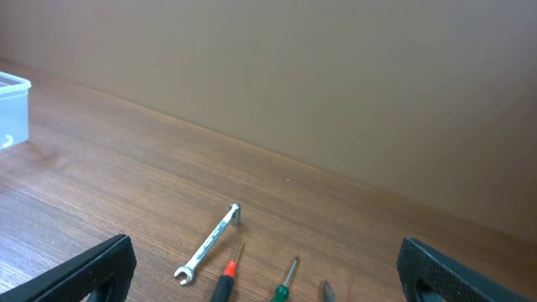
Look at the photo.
1. How far should the hand move laterally to line up with the wrench? Use a full sentence.
I need to move sideways to line up with the wrench, and the move is 68mm left.
2. How far must I push the gripper forward so the fingertips line up with the wrench? Use a full sentence.
Along the tool axis, the wrench sits beyond the tool tip by 179mm.
